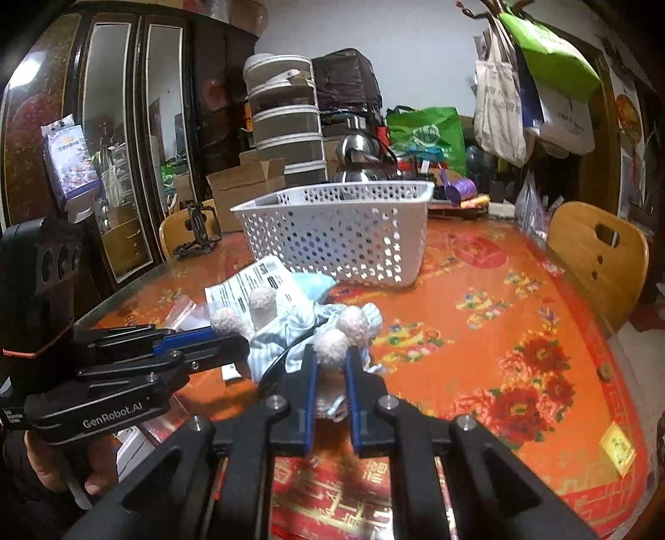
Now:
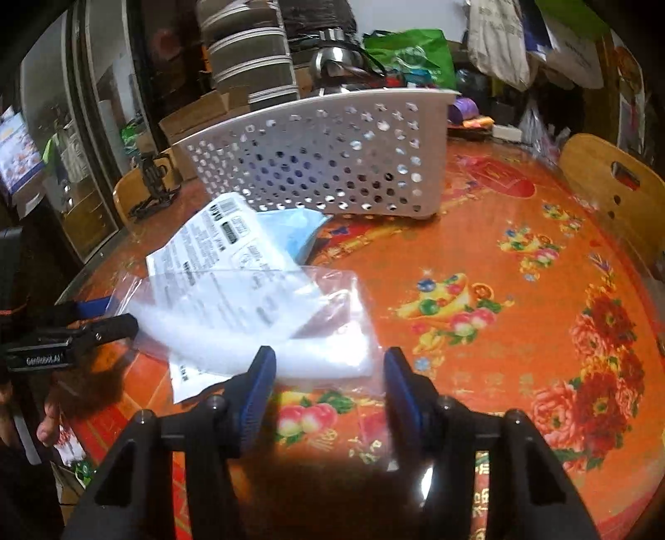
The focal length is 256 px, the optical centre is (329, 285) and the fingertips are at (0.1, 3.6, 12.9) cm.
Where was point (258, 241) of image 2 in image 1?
[291, 292]
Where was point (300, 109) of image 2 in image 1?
[324, 207]
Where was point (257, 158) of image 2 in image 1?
[292, 235]
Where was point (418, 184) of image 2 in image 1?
[399, 263]
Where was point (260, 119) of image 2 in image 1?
[297, 208]
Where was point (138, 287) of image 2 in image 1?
[194, 308]
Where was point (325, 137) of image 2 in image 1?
[339, 227]
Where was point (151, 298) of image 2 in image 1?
[209, 317]
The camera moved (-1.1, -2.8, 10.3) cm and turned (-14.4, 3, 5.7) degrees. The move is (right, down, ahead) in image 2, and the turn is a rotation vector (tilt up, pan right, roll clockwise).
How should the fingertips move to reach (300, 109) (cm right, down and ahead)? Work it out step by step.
Same point in image 1: (324, 207)
Lens distortion: too large to triangulate
Depth ≈ 16.5 cm
Right of the camera ≈ -2.3 cm
Down from the camera ≈ -13.8 cm
Offset = (right, down, depth) - fingertips = (-2.3, -13.8, 16.5) - (0.1, 3.6, 12.9) = (-2.4, -17.4, 3.6) cm
Between the fingers? no
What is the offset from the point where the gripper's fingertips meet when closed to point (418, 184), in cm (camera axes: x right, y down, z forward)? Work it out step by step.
Same point in image 1: (399, 263)
Lens distortion: too large to triangulate
Depth ≈ 19.4 cm
Right of the camera ≈ 7.5 cm
Down from the camera ≈ -8.5 cm
Offset = (right, down, depth) - fingertips = (7.5, -8.5, 19.4) - (0.1, 3.6, 12.9) = (7.4, -12.1, 6.5) cm
Between the fingers? no
